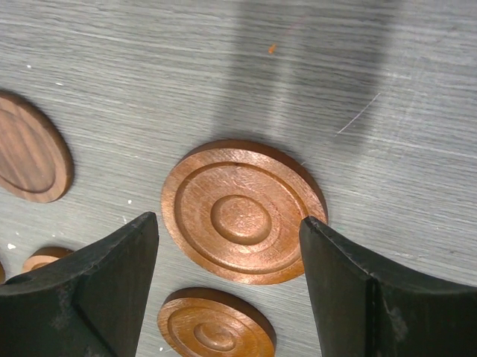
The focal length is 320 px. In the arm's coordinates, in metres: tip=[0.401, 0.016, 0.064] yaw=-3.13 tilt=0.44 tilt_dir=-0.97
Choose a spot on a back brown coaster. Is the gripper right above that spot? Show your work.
Back brown coaster: pixel (18, 146)
Where the gripper would land: (249, 175)
Gap right in the image ≈ -0.173 m
Gap up in the image ≈ -0.002 m
Image right, in the arm's axes = (cos(yaw), sin(yaw)) = (cos(-3.13), sin(-3.13)) = (-1.000, -0.012)
Image up, in the arm's axes = (-sin(yaw), cos(yaw)) = (0.012, -1.000)
Move = gap right · image right + gap up · image up = -0.173 · (-1.000, -0.012) + (-0.002) · (0.012, -1.000) = (0.173, 0.004) m
Target = tip + move = (0.401, 0.016) + (0.173, 0.004) = (0.574, 0.020) m
Distance to move = √(0.173² + 0.004²) = 0.173 m
Lined up (within 0.02 m)? 0.173 ≥ 0.02, so no
